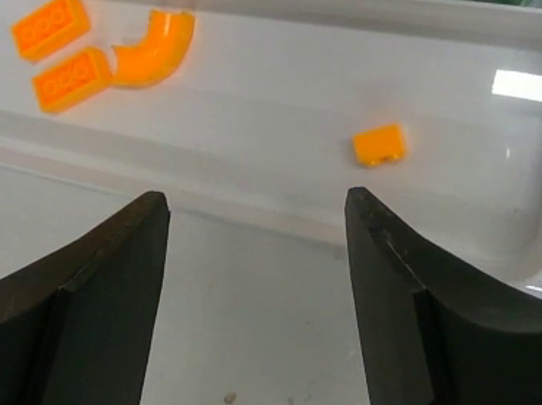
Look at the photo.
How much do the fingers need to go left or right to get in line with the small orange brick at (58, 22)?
0.085m left
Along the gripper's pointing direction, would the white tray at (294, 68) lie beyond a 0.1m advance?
No
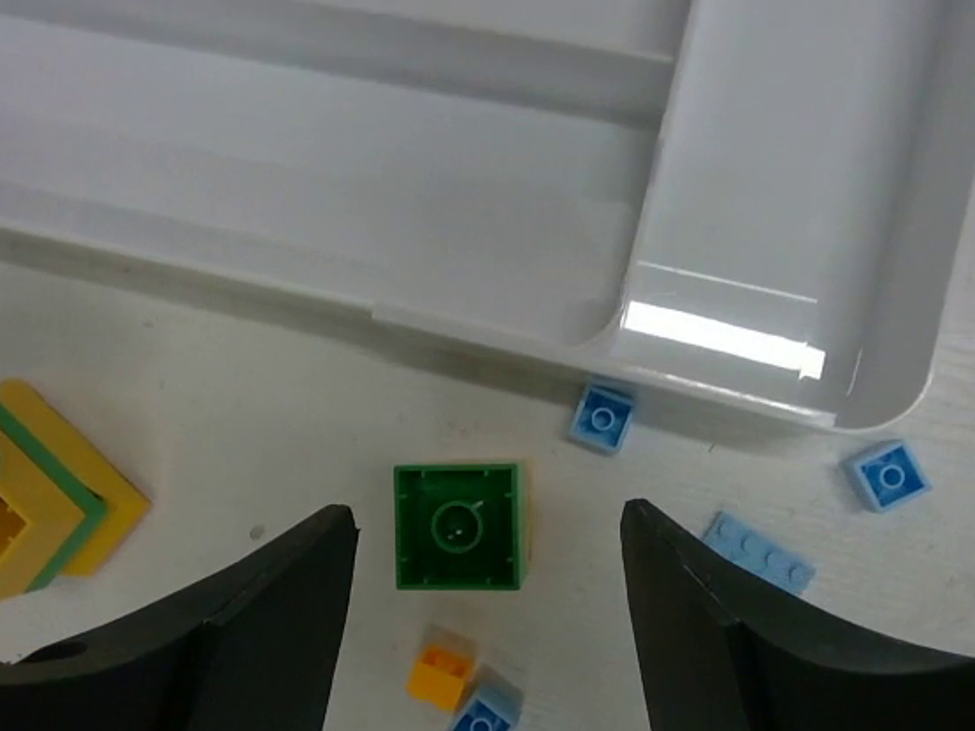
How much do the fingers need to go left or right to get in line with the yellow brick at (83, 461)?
0.128m left
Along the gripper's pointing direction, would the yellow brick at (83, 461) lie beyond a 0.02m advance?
Yes
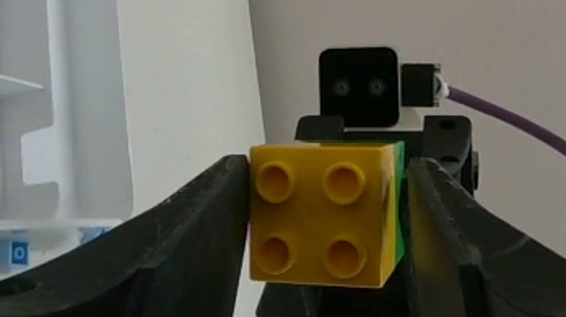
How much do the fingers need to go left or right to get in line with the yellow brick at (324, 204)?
0.003m left
